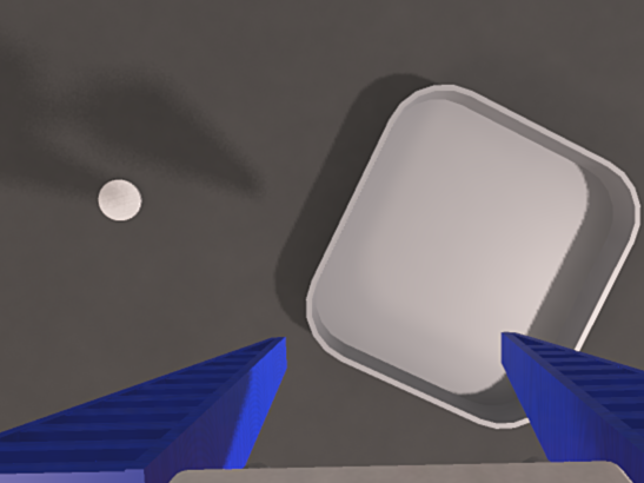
fingertips to the tray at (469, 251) ... 4.4 centimetres right; 1.3 centimetres up; 12.6 centimetres forward.
the coin forward separation from the fingertips along the tool axis ... 11.6 centimetres.
fingertip aim correction toward the coin ... 14.8 centimetres left; 4.3 centimetres up.
distance from fingertips to the surface at (601, 153) ... 19.4 centimetres.
finger-to-surface at (616, 210) gap ... 18.4 centimetres.
forward distance from the gripper tips along the tool axis to the surface at (241, 15) ... 12.5 centimetres.
claw alignment to the surface at (241, 15) ... 8.1 centimetres left; 14.2 centimetres up.
